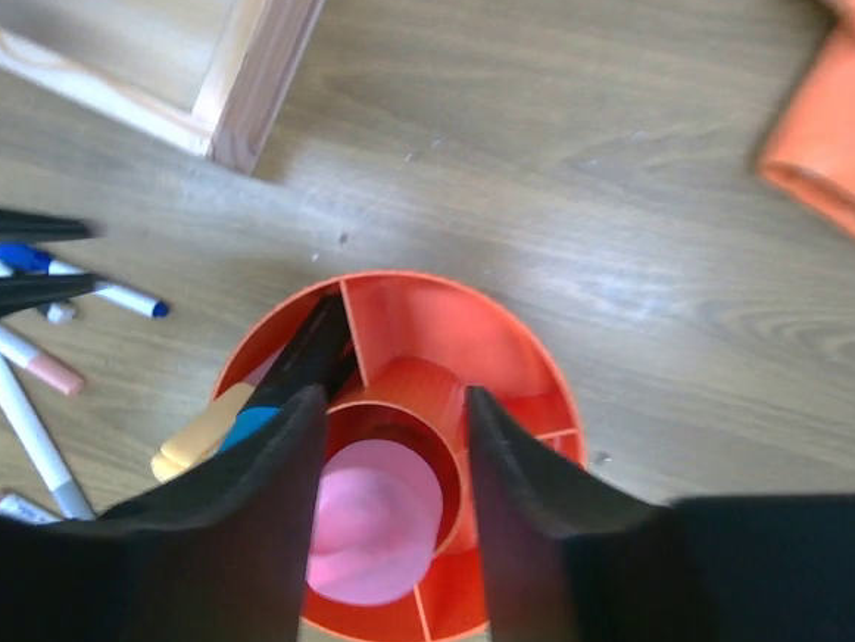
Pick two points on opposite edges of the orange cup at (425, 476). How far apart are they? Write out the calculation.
Physical span ≈ 14.7 cm
Edge pixels: (344, 275), (485, 624)
Apparent span = √((485 − 344)² + (624 − 275)²) = 376 px
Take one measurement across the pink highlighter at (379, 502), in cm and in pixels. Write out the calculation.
Physical span ≈ 4.7 cm
Edge pixels: (363, 603), (390, 442)
Apparent span = √((390 − 363)² + (603 − 442)²) = 163 px
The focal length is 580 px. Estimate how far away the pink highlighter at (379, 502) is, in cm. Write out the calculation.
Distance = focal length × physical span / apparent span = 580 × 4.7 / 163 = 16.7 cm
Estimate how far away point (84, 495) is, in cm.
34.7
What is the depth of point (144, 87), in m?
0.32
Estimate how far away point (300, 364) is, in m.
0.22
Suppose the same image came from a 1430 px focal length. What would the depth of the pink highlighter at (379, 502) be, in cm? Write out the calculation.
Distance = focal length × physical span / apparent span = 1430 × 4.7 / 163 = 41.2 cm
